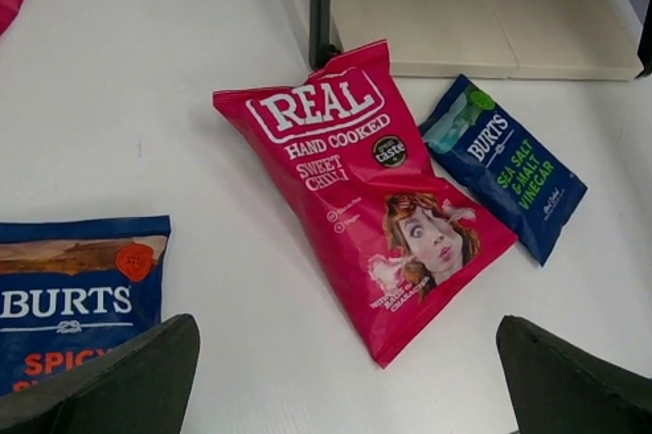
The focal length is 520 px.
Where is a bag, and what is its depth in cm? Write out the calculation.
Location: (400, 240)
Edges: (307, 79), (447, 302)
Span in the image = √((447 − 307)² + (302 − 79)²) = 263 px
True span ≈ 23.2 cm
Distance = focal length × true span / span in the image = 520 × 23.2 / 263 = 45.9 cm
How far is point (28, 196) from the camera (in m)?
0.389
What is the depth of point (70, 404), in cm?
8.3
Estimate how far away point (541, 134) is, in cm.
62.2
